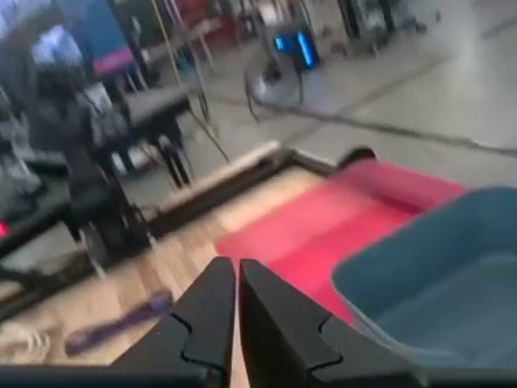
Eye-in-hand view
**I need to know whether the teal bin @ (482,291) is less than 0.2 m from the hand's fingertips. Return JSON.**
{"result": false}

